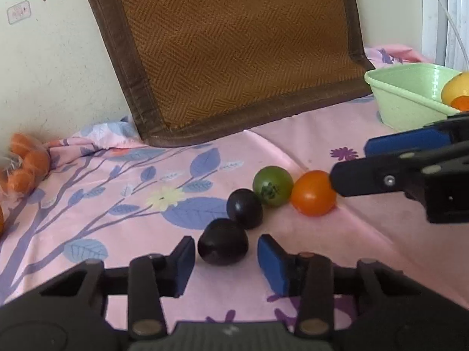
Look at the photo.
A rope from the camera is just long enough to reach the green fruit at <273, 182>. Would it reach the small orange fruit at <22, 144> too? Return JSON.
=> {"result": "no"}
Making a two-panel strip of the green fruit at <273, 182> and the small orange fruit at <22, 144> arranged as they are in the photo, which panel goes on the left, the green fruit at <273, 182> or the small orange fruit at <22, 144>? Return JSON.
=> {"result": "the small orange fruit"}
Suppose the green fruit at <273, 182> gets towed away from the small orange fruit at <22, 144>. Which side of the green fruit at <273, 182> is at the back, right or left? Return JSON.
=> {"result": "left"}
